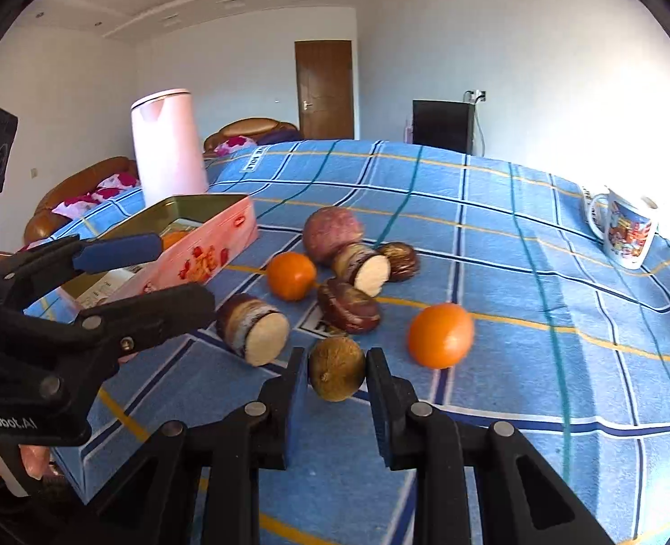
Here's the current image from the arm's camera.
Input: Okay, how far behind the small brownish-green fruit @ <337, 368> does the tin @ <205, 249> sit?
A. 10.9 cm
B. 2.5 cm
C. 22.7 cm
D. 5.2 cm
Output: A.
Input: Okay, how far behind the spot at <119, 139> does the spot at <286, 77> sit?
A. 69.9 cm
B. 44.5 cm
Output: A.
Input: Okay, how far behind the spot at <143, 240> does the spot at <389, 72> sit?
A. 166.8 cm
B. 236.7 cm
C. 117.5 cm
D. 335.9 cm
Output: B.
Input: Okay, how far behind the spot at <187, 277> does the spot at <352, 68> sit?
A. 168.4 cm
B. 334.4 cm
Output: B.
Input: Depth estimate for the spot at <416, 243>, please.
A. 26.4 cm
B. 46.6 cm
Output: A.
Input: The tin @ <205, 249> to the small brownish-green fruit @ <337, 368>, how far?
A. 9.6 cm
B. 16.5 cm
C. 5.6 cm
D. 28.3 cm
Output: B.
